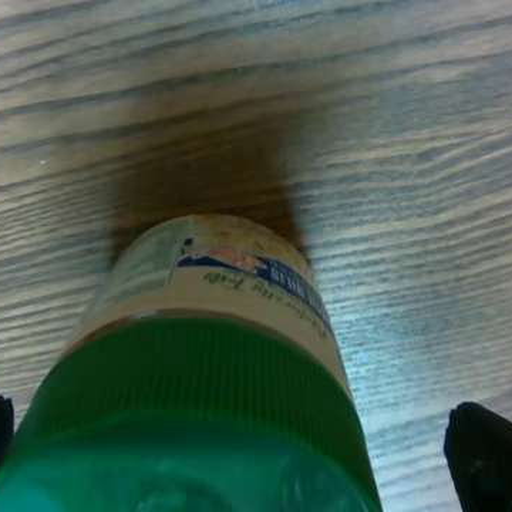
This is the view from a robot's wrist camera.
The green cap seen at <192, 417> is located 1.3 inches from the end effector's fingertips.
